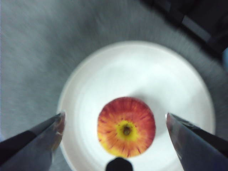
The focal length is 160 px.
Is the arm lined up on the yellow plate at (107, 71), give or take 1.3 inches? Return JSON. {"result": true}
Robot, how far forward along the gripper's pointing direction is the yellow plate at (107, 71) from your fingertips? [inches] Roughly is fine. Return JSON. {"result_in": 4}
